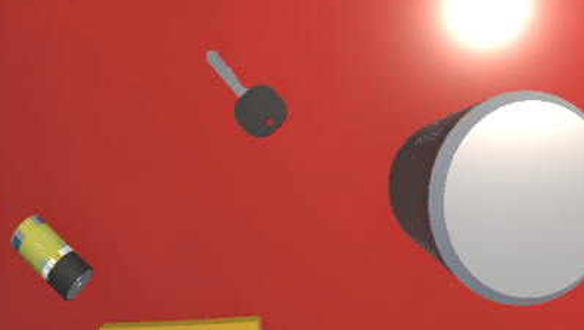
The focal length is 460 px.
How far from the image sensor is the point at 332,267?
0.817 feet

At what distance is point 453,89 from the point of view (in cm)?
24.4

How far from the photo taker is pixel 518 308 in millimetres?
240

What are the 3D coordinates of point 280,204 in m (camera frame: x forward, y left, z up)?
(0.251, 0.006, -0.021)

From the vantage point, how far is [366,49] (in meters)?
0.248

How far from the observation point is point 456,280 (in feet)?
0.798

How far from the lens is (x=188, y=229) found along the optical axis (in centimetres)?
25.6

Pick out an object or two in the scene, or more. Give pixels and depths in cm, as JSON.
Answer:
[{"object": "key", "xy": [251, 102], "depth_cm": 25.0}, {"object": "can", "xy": [509, 195], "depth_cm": 13.5}, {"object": "battery", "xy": [52, 257], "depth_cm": 23.8}]

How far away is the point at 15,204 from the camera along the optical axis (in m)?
0.266

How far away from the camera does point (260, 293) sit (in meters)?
0.252
